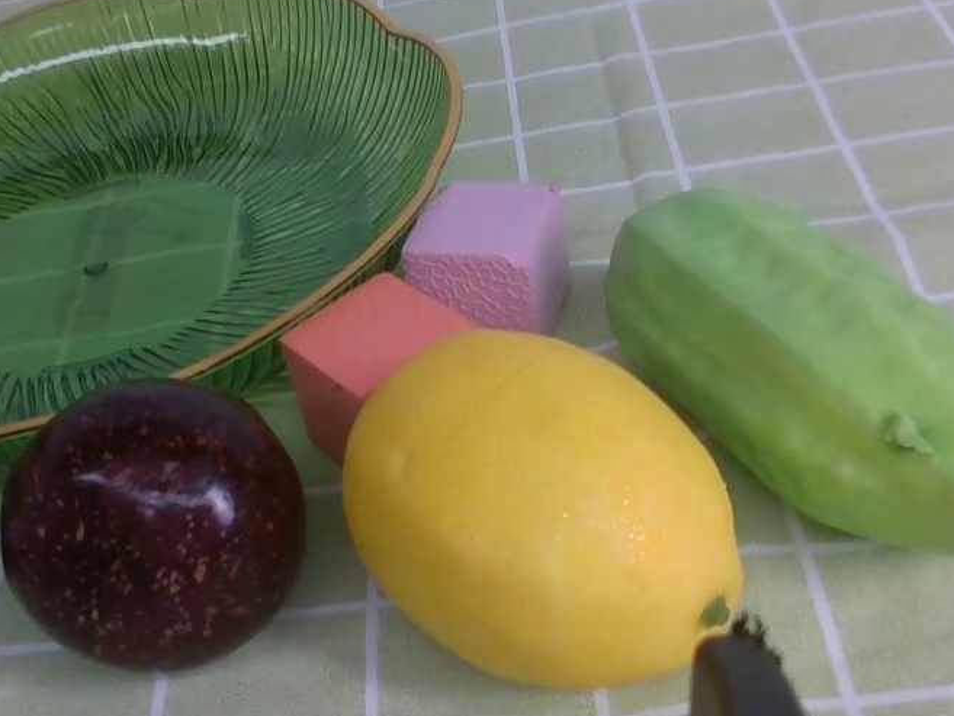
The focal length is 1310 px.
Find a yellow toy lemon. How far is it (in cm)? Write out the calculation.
Pixel: (533, 481)
Opposite edges: (433, 637), (653, 393)
Apparent span = √((653 − 433)² + (637 − 393)²) = 329 px
Physical span ≈ 6.8 cm
Distance from the camera = focal length × physical span ÷ apparent span = 1310 × 6.8 ÷ 329 = 27.1 cm
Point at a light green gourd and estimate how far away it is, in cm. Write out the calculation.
Pixel: (824, 369)
Opposite edges: (755, 475), (891, 276)
Apparent span = √((891 − 755)² + (475 − 276)²) = 241 px
Physical span ≈ 5.4 cm
Distance from the camera = focal length × physical span ÷ apparent span = 1310 × 5.4 ÷ 241 = 29.4 cm
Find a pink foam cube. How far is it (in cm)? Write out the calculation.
Pixel: (488, 241)
Opposite edges: (405, 244), (568, 261)
Apparent span = √((568 − 405)² + (261 − 244)²) = 164 px
Physical span ≈ 4.8 cm
Distance from the camera = focal length × physical span ÷ apparent span = 1310 × 4.8 ÷ 164 = 38.3 cm
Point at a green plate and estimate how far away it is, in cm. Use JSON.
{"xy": [55, 217], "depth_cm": 47.2}
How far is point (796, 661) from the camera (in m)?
0.28
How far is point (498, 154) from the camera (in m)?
0.45
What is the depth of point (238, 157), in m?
0.48
